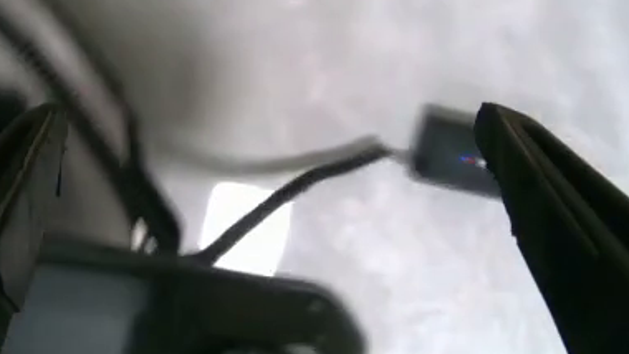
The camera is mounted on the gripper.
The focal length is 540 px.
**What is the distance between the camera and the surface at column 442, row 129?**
The camera is 779 mm from the surface at column 442, row 129.

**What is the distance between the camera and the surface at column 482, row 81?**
The camera is 805 mm from the surface at column 482, row 81.

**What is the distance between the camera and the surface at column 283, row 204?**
The camera is 778 mm from the surface at column 283, row 204.

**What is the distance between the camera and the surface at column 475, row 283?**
The camera is 863 mm from the surface at column 475, row 283.

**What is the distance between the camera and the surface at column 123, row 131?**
The camera is 511 mm from the surface at column 123, row 131.

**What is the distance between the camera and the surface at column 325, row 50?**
The camera is 749 mm from the surface at column 325, row 50.

